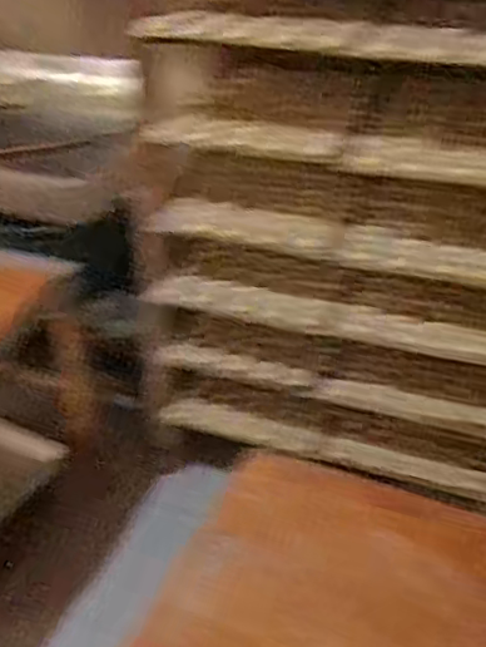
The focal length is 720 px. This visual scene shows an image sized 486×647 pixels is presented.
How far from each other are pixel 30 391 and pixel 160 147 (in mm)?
651

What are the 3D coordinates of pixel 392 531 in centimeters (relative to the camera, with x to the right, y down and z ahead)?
(14.0, 19.4, 66.2)

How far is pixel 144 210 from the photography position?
1720 mm

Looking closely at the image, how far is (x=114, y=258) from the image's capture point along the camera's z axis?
1.924 m

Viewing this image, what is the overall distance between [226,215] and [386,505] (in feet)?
3.780

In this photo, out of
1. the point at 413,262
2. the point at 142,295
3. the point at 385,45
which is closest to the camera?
the point at 385,45

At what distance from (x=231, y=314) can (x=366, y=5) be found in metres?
0.753

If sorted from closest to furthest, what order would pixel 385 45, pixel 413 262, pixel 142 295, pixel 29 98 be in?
pixel 385 45, pixel 413 262, pixel 142 295, pixel 29 98

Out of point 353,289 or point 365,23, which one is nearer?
point 365,23

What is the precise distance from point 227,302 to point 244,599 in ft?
4.017

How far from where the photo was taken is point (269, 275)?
5.840ft

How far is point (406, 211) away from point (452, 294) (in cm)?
20.9

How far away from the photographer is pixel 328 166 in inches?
64.11

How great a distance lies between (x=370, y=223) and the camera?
5.420 feet

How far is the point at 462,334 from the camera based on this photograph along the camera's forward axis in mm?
1612

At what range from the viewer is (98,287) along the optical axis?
6.265 ft

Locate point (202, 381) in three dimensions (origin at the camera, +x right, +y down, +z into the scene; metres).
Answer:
(-0.109, 0.156, 1.906)

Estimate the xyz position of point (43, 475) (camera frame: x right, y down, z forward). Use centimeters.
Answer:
(-51.4, 39.1, 180.7)

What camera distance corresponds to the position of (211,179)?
5.570ft

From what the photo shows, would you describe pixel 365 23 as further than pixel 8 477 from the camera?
No

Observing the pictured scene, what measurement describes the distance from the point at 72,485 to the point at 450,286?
3.512ft

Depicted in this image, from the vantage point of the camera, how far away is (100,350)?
1821 millimetres

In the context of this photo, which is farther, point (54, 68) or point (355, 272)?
point (54, 68)
